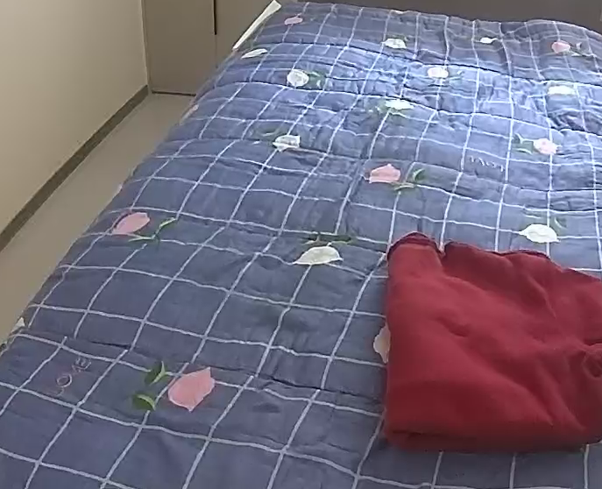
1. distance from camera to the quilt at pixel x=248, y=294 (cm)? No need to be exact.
72 cm.
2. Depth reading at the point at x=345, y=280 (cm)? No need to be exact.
74 cm.
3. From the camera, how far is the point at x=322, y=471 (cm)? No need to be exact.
54 cm.
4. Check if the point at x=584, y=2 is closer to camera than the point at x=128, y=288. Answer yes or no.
No.
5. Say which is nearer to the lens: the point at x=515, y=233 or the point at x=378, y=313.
The point at x=378, y=313.
